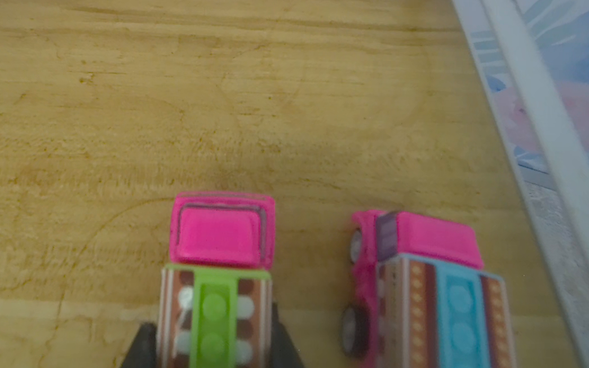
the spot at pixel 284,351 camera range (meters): 0.086
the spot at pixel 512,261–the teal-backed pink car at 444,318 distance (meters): 0.060
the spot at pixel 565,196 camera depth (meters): 0.126
